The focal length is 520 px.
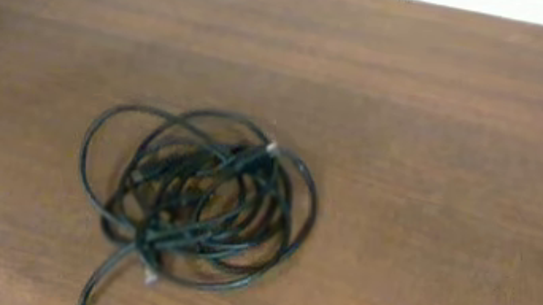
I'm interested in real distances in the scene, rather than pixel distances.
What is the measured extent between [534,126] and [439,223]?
13.6 cm

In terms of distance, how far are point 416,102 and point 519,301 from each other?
0.202 metres

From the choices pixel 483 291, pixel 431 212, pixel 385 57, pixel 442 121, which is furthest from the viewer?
pixel 385 57

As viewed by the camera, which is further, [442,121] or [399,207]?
[442,121]

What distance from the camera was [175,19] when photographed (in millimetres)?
596

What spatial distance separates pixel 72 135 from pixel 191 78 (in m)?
0.130

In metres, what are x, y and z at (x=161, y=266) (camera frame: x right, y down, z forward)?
(-0.089, 0.093, 0.421)

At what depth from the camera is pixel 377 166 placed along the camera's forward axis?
45.3 cm

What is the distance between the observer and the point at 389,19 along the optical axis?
21.85 inches

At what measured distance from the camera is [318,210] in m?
0.435

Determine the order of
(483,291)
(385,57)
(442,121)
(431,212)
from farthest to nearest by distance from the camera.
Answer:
(385,57), (442,121), (431,212), (483,291)

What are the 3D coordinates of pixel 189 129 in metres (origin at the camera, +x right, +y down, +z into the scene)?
(-0.077, -0.022, 0.500)

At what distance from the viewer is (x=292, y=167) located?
1.520 ft

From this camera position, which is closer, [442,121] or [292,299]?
[292,299]

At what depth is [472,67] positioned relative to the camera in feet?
1.652

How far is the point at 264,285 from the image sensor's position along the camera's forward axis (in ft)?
1.324

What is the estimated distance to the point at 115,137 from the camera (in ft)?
1.666

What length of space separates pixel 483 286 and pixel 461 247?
0.035 meters

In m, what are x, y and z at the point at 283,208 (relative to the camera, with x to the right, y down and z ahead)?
(0.011, 0.047, 0.431)

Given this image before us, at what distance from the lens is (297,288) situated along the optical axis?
1.306 feet

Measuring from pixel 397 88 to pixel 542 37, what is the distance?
163 millimetres

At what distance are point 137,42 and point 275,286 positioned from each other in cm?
32.8

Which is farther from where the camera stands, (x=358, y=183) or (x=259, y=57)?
(x=259, y=57)
